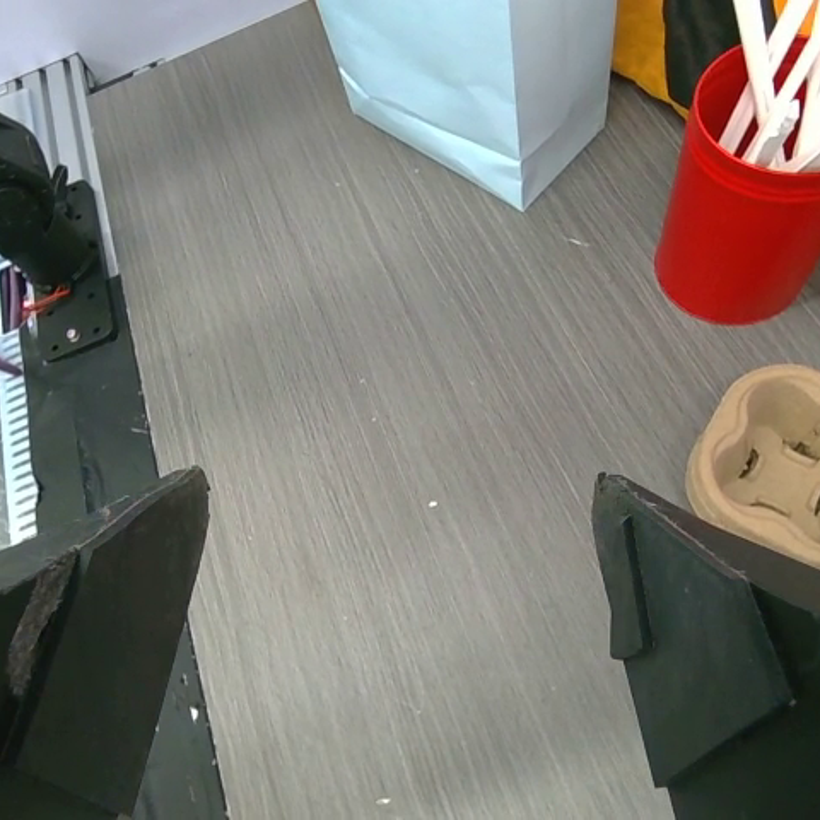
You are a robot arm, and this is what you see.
range to the red cup from gripper tips ... 0.342 m.
required lateral move for the pale blue-white paper bag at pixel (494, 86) ... Right.
gripper lateral delta to the brown pulp cup carrier ... Right: 0.247 m.
fingertips to the pale blue-white paper bag along approach axis ... 0.379 m.
forward reach from fingertips to the brown pulp cup carrier ... 0.151 m.
